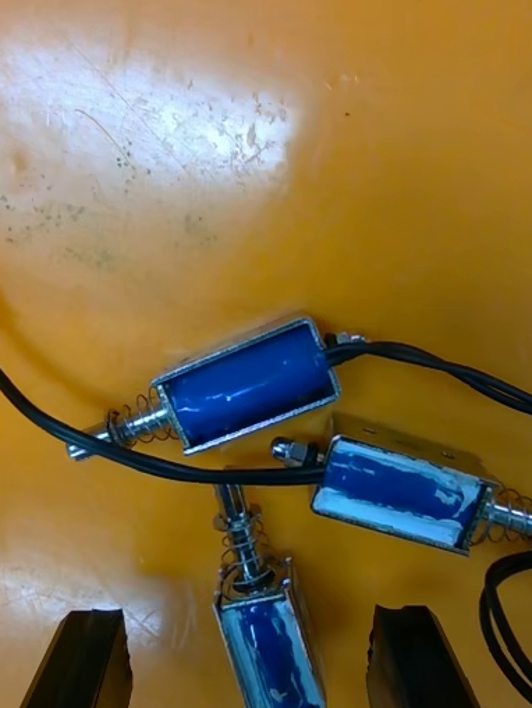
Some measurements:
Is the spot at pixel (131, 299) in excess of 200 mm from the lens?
no
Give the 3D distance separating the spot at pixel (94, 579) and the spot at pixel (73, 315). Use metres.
0.059 m
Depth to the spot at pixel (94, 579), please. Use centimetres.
11.9 cm
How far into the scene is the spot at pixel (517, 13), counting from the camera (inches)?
3.6 in
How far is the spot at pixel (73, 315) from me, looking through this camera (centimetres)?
10.8 cm
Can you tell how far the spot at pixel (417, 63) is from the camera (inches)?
3.7 in
